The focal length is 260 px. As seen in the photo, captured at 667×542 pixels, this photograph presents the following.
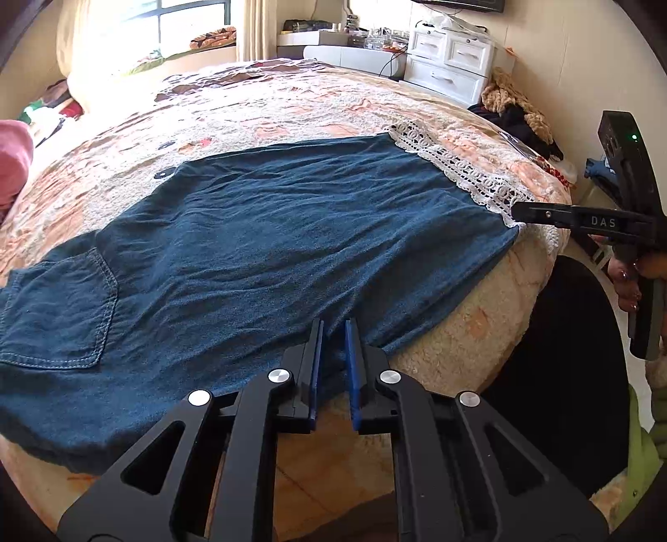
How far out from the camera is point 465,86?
98.0 centimetres

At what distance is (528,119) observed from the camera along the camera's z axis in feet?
2.483

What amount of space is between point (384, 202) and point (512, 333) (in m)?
0.146

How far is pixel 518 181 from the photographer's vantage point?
26.2cm

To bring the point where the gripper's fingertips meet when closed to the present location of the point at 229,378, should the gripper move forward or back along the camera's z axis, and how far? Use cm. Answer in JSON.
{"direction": "back", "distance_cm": 2.9}

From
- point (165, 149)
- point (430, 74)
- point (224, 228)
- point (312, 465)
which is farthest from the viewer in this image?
point (430, 74)

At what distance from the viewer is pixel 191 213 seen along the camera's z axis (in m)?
0.168

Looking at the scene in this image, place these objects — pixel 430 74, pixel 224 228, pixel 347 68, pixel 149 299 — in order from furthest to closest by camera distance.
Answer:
pixel 347 68 → pixel 430 74 → pixel 224 228 → pixel 149 299

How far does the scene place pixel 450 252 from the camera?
0.159 m

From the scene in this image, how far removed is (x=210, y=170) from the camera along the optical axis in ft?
0.685

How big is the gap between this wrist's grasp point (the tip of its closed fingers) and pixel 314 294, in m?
0.022

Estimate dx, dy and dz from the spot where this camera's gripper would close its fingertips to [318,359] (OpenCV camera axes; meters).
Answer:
(-0.005, 0.000, -0.038)

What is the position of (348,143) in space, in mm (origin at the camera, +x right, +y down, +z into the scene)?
(16, -131, 251)

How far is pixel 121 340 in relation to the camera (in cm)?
10.2

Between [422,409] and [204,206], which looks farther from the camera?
[204,206]

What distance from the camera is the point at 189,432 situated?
4.9cm

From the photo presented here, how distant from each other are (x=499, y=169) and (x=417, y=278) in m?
0.259

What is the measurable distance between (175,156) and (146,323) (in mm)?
263

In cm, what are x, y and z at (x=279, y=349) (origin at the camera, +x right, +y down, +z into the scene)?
(-2.5, 3.8, 11.3)

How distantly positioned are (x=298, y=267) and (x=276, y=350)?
0.049 m

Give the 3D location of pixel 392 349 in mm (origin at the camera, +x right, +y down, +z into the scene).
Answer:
(29, 40, 119)

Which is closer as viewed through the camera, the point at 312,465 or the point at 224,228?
the point at 312,465

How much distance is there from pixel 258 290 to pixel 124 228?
0.398 ft

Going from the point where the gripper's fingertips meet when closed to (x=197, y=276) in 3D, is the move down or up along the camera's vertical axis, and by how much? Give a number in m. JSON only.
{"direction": "up", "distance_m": 0.029}

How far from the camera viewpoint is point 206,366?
0.334 feet

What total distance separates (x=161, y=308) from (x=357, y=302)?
10.5cm

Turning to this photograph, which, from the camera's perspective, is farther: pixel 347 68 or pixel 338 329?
pixel 347 68
